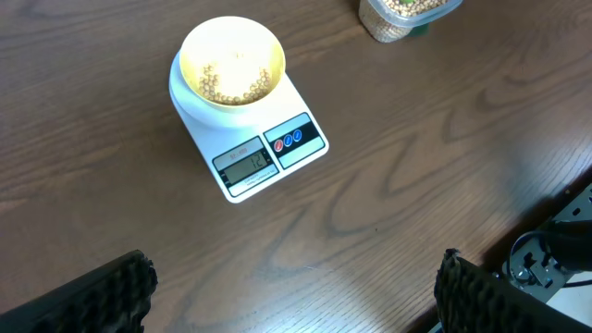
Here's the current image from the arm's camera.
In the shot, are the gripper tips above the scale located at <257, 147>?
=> No.
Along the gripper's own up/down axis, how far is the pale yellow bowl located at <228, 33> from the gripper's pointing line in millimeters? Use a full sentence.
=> In the end effector frame, the vertical misalignment between the approach axis and the pale yellow bowl located at <228, 33> is 57 millimetres up.
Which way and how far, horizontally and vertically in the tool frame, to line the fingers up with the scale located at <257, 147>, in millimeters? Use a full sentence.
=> To center the scale located at <257, 147> on the tool axis, the gripper moves 52 millimetres left and 74 millimetres down.
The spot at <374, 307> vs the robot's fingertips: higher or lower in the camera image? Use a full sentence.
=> The spot at <374, 307> is lower in the camera image.
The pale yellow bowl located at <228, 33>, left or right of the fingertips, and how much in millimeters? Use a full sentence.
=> The lateral move that lines the hand up with the pale yellow bowl located at <228, 33> is 85 millimetres left.
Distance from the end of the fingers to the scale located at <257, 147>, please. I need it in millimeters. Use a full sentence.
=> The gap between the jaw tips and the scale located at <257, 147> is about 297 millimetres.
